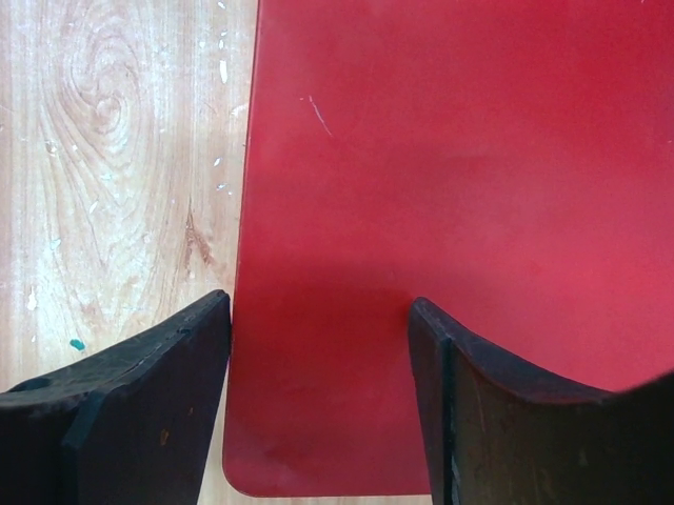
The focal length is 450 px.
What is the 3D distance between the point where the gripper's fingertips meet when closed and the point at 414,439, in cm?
5.6

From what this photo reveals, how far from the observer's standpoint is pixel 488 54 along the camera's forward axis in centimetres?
14.4

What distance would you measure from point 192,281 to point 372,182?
3.96 inches

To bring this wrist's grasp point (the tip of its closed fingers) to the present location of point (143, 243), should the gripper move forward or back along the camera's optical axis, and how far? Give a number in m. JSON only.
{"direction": "forward", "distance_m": 0.043}

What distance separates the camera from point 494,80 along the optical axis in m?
0.145

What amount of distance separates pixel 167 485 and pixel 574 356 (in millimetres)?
139

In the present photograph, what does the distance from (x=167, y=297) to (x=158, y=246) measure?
0.074 ft

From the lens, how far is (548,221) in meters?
0.154

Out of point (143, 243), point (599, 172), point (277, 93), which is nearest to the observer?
point (277, 93)

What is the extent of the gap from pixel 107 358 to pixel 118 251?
0.370 feet

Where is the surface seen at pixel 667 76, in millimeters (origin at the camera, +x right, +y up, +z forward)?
(116, 62, 156)

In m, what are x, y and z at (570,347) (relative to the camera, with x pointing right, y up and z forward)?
(0.084, -0.034, 0.161)

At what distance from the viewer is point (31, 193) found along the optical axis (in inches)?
7.11

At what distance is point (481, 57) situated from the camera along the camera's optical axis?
5.65 inches

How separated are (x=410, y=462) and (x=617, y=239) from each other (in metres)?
0.107

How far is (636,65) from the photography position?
154 millimetres

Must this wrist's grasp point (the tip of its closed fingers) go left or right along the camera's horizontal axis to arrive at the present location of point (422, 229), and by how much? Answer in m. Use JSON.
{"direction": "right", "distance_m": 0.034}

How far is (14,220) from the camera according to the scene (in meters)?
0.181

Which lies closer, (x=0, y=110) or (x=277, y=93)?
(x=277, y=93)

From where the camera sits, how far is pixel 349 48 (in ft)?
0.443

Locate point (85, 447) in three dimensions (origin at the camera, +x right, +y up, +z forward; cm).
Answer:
(-3.7, -2.8, 6.5)

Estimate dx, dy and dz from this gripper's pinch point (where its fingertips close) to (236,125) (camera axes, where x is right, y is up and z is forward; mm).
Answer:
(-37, 72, 45)

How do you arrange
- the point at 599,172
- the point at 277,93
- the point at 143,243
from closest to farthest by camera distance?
the point at 277,93
the point at 599,172
the point at 143,243

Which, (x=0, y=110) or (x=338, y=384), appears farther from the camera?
(x=0, y=110)

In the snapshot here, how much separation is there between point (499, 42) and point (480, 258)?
0.070 m

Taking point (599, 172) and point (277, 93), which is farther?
point (599, 172)

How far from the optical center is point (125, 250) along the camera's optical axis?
0.191 meters
